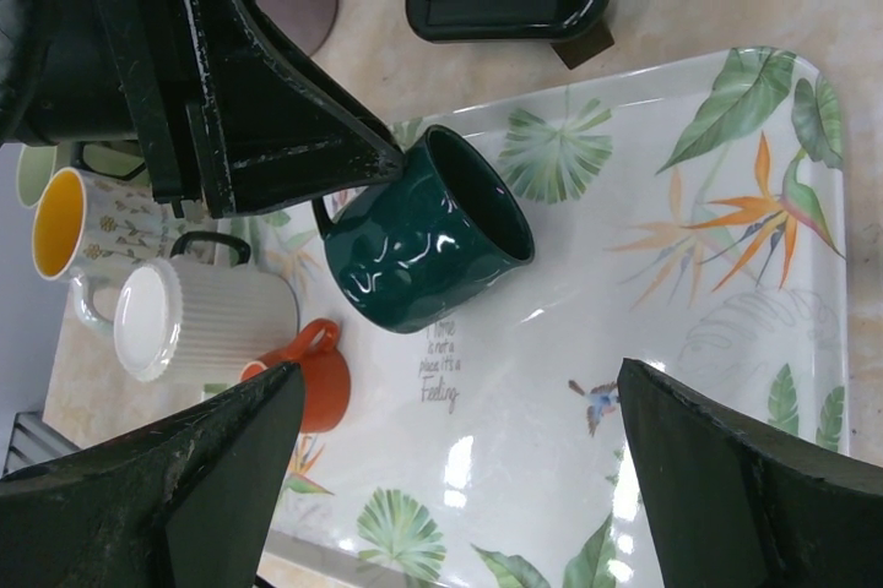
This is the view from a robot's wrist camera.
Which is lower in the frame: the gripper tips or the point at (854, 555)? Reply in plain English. In the frame, the point at (854, 555) appears lower than the gripper tips.
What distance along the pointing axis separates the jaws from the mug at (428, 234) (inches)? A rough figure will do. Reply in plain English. 4 in ahead.
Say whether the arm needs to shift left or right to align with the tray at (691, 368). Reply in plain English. Hmm, right.
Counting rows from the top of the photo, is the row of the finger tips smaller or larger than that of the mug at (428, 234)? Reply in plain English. The row number is larger for the finger tips.
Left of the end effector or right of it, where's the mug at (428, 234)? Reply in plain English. Left, I think.
